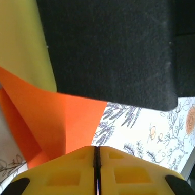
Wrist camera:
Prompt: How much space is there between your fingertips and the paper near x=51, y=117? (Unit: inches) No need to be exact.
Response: 1

